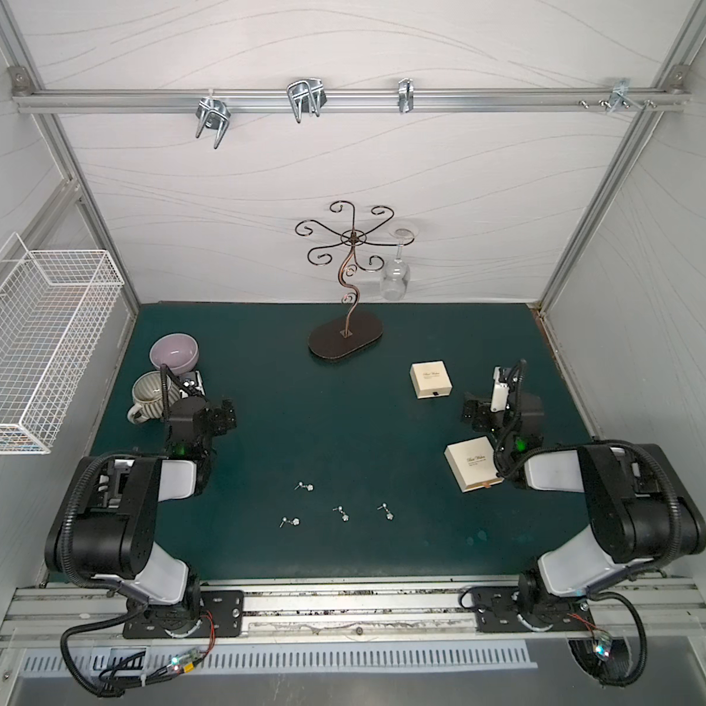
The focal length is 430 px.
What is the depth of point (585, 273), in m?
1.128
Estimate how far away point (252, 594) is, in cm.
77.8
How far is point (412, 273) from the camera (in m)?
0.988
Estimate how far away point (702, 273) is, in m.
0.769
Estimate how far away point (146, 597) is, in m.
0.575
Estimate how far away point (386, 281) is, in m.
1.010
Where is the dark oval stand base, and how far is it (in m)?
(335, 337), 1.143 m
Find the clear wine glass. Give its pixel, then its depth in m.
(397, 274), 0.983 m
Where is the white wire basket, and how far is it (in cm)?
(57, 310), 78.3 cm
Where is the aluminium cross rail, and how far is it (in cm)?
(337, 99), 80.9 cm
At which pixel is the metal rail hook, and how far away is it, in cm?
(405, 99), 80.2 cm
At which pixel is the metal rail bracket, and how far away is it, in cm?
(620, 94), 78.7 cm
